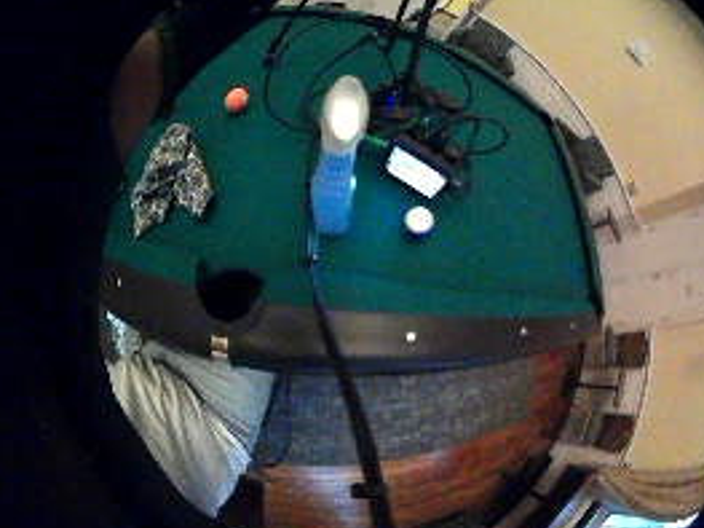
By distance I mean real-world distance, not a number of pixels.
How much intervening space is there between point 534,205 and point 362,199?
0.509 m

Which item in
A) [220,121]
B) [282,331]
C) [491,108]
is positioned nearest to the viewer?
[282,331]

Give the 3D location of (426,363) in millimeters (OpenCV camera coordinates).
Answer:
(117, 164, 296)

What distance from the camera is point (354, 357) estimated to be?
0.947 feet

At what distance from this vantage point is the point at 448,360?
300 millimetres

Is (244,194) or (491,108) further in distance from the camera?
(491,108)

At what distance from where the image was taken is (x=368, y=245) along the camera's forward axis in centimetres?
36.0

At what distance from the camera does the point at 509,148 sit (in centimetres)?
45.8

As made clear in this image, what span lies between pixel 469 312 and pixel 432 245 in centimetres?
14.6

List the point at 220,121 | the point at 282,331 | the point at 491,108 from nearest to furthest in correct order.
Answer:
the point at 282,331, the point at 220,121, the point at 491,108

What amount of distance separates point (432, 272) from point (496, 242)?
0.621ft

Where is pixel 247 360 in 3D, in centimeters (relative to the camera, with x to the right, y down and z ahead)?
(-15.8, 14.1, 26.8)

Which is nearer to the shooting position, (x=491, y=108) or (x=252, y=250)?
(x=252, y=250)

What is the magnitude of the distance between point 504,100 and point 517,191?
0.533 metres

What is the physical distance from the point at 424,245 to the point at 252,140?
42.0cm

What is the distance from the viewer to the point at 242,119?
37.5 centimetres

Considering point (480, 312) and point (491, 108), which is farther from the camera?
point (491, 108)

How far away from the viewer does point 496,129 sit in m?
0.459

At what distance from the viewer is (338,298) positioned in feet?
0.987

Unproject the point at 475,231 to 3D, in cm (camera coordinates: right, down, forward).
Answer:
(26.5, -6.9, 38.6)

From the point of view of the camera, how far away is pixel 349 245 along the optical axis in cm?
35.6

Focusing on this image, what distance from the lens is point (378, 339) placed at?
0.296m

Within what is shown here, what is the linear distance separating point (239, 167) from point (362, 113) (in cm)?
32.5
